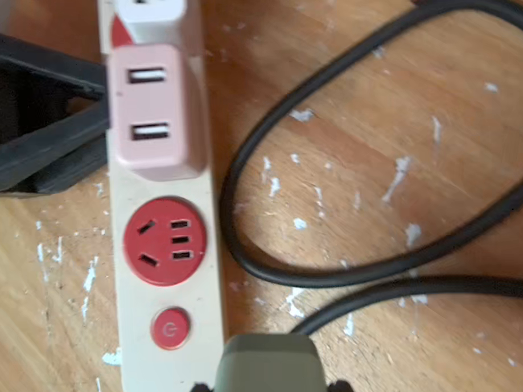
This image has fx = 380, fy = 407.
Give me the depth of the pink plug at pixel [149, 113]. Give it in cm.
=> 13.1 cm, roughly.
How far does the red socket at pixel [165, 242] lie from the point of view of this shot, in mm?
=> About 167 mm.
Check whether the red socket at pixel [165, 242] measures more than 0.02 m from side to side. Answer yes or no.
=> yes
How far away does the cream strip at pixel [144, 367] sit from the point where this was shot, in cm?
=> Maybe 17.1 cm.
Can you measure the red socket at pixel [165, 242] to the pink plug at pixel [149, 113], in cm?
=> Looks like 5.8 cm.
